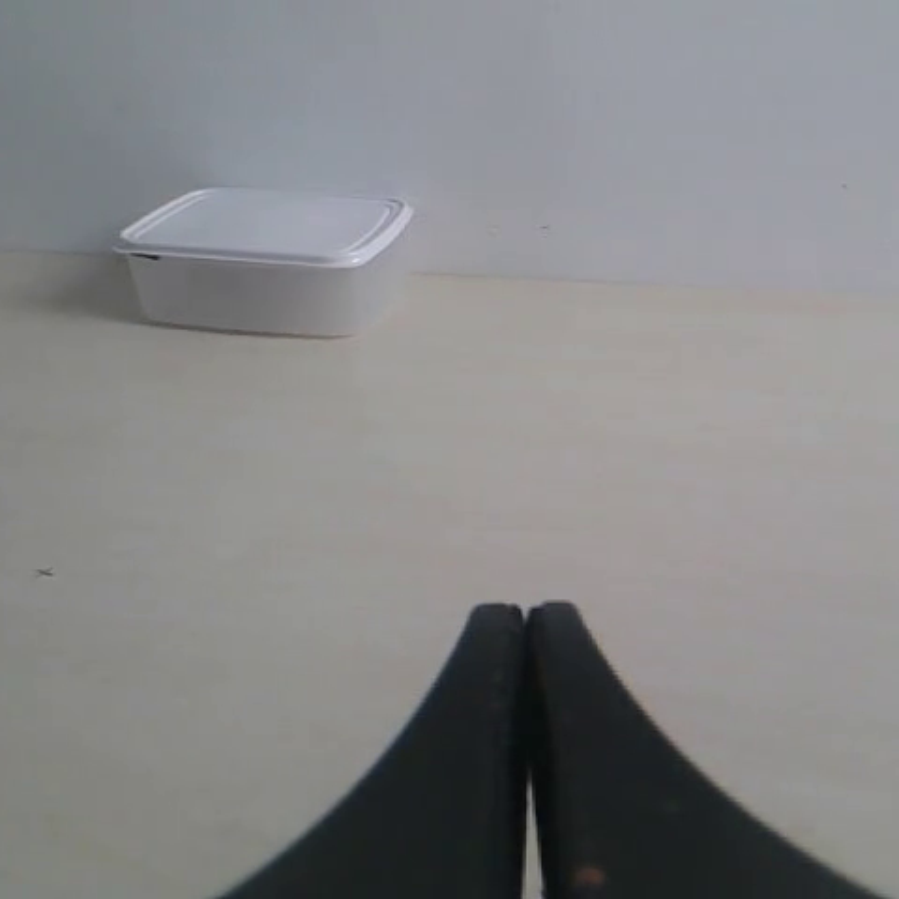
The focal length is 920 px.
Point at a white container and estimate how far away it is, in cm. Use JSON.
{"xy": [227, 261], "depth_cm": 60.2}
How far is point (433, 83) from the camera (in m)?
0.661
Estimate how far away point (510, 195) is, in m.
0.694
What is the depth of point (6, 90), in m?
0.726
